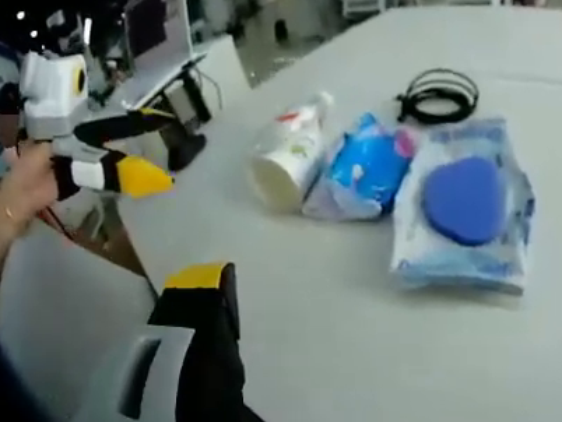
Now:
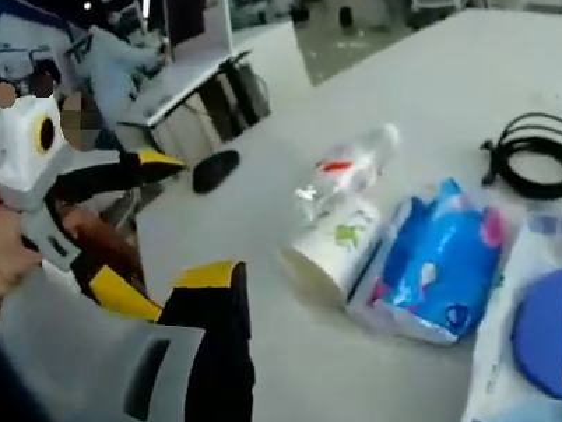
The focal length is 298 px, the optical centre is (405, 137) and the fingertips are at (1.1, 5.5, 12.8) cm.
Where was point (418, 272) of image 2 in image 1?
[350, 170]
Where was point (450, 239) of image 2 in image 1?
[372, 150]
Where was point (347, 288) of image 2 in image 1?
[302, 191]
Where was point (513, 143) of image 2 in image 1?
[419, 94]
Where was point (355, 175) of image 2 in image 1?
[302, 123]
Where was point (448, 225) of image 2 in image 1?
[368, 141]
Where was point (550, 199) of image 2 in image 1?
[446, 122]
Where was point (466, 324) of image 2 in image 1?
[387, 199]
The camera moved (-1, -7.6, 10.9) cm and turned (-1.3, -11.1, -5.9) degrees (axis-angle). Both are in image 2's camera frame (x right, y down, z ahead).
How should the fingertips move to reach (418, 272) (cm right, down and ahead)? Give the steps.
Match in image 1: (350, 170)
Lens distortion: too large to triangulate
Depth ≈ 19.3 cm
Right of the camera ≈ 0.9 cm
Down from the camera ≈ 9.4 cm
Offset = (right, down, depth) - fingertips = (0.9, 9.4, 19.3) - (1.1, 5.5, 12.8) = (-0.2, 3.9, 6.5) cm
Is that point where the fingertips would close? no
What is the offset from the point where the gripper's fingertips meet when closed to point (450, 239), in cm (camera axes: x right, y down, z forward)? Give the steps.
Match in image 1: (372, 150)
Lens distortion: too large to triangulate
Depth ≈ 22.5 cm
Right of the camera ≈ 3.6 cm
Down from the camera ≈ 8.1 cm
Offset = (right, down, depth) - fingertips = (3.6, 8.1, 22.5) - (1.1, 5.5, 12.8) = (2.5, 2.6, 9.7) cm
Is that point where the fingertips would close? no
